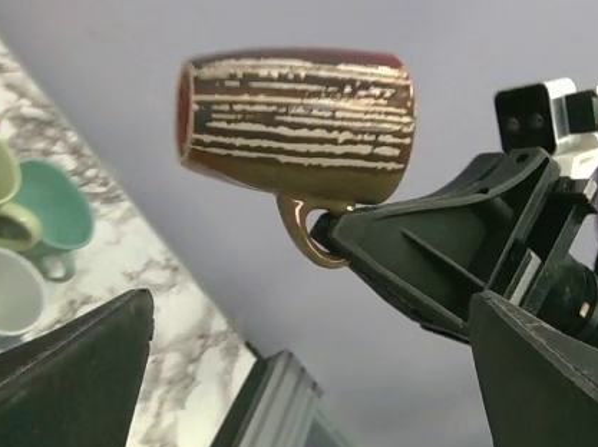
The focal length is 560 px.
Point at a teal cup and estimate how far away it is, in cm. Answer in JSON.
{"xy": [48, 194], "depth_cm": 54.4}
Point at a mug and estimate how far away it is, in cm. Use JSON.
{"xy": [311, 126], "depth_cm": 22.1}
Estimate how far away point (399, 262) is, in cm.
26.0
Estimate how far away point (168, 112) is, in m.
0.700
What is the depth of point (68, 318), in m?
0.540
